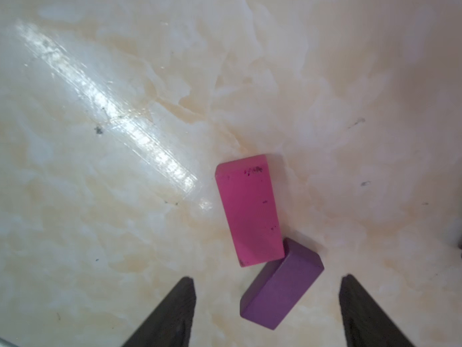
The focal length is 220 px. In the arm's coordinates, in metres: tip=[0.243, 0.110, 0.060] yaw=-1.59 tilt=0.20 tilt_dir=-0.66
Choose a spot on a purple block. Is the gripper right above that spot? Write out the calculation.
Purple block: pixel (280, 284)
Going straight down, the gripper lands at: (257, 234)
Error right in the image ~ 0.015 m
Error up in the image ~ -0.038 m
Image right, in the arm's axes = (cos(yaw), sin(yaw)) = (cos(-1.59), sin(-1.59)) = (-0.019, -1.000)
Image up, in the arm's axes = (-sin(yaw), cos(yaw)) = (1.000, -0.019)
Move = error right * image right + error up * image up = 0.015 * (-0.019, -1.000) + (-0.038) * (1.000, -0.019) = (-0.038, -0.014) m
Target = tip + move = (0.243, 0.110) + (-0.038, -0.014) = (0.205, 0.096) m
Length of the move = sqrt((-0.038)**2 + (-0.014)**2) = 0.040 m
Lined up (within 0.02 m)? 0.040 >= 0.02, so no
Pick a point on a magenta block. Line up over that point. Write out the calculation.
Magenta block: pixel (250, 211)
Going straight down, the gripper lands at: (257, 234)
Error right in the image ~ -0.003 m
Error up in the image ~ 0.015 m
Image right, in the arm's axes = (cos(yaw), sin(yaw)) = (cos(-1.59), sin(-1.59)) = (-0.019, -1.000)
Image up, in the arm's axes = (-sin(yaw), cos(yaw)) = (1.000, -0.019)
Move = error right * image right + error up * image up = -0.003 * (-0.019, -1.000) + 0.015 * (1.000, -0.019) = (0.015, 0.003) m
Target = tip + move = (0.243, 0.110) + (0.015, 0.003) = (0.258, 0.113) m
Length of the move = sqrt(0.015**2 + 0.003**2) = 0.015 m
Already lined up (within 0.02 m)? 0.015 < 0.02, so yes
